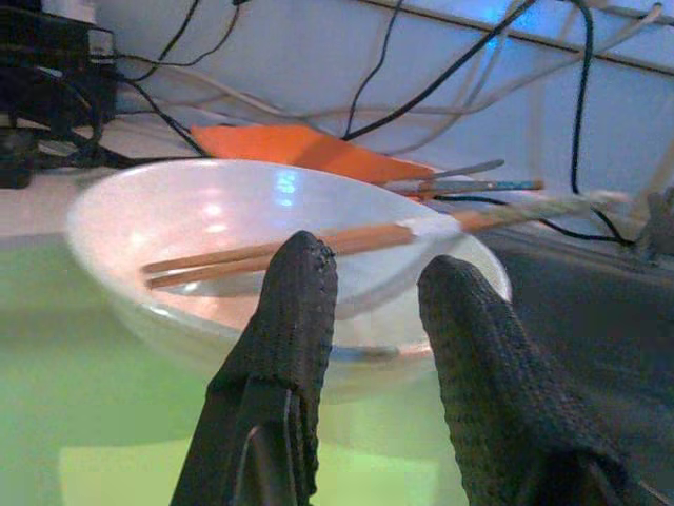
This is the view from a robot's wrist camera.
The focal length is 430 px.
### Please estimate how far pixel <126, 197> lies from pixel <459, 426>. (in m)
about 0.17 m

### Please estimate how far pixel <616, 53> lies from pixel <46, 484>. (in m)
about 0.58 m

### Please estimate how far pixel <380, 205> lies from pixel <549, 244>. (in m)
about 0.33 m

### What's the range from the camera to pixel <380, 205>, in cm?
about 23 cm

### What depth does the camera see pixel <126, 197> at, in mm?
about 183 mm

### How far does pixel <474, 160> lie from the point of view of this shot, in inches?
about 21 in

